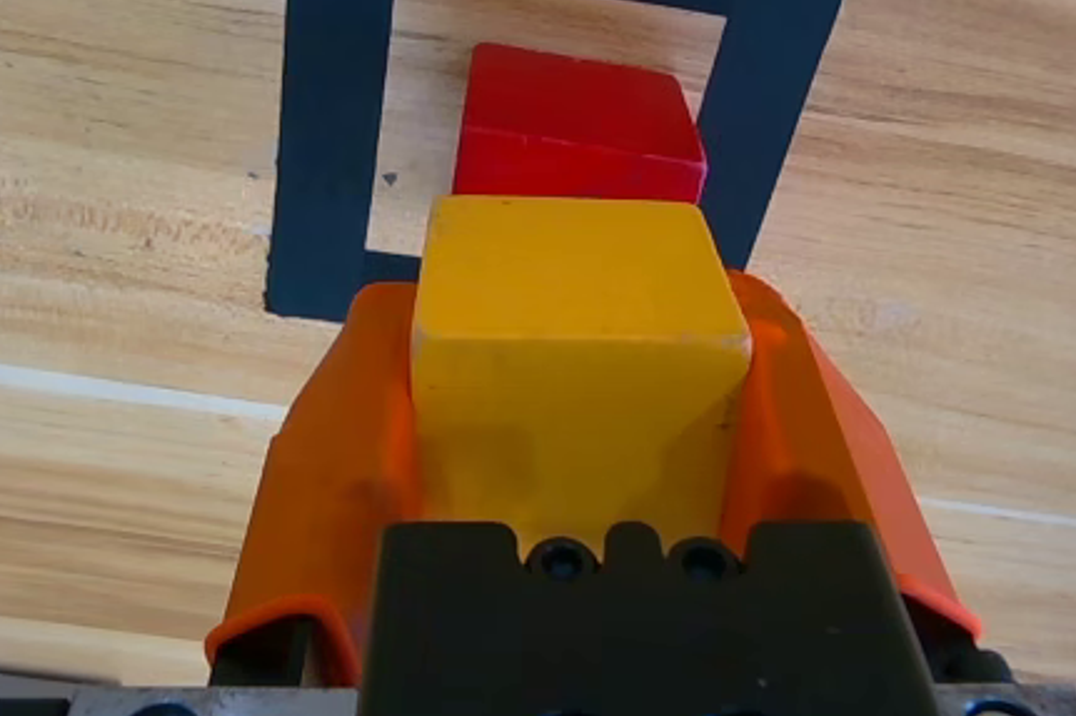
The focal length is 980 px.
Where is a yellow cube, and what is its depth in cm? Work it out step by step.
Pixel: (580, 335)
Edges: (411, 370), (743, 380)
Size in pixels = sqrt((743 - 411)^2 + (380 - 370)^2) = 332 px
Physical size: about 4.0 cm
Depth = focal length * physical size / size in pixels = 980 * 4.0 / 332 = 11.8 cm
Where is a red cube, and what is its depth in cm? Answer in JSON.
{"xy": [552, 123], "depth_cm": 15.9}
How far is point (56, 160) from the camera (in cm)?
20.1
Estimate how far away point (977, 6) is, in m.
0.18
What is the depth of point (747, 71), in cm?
19.0
